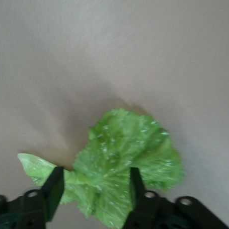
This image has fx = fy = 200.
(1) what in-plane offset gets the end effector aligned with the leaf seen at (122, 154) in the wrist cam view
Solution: right 2.4 cm, up 1.5 cm
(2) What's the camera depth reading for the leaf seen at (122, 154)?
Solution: 19.7 cm
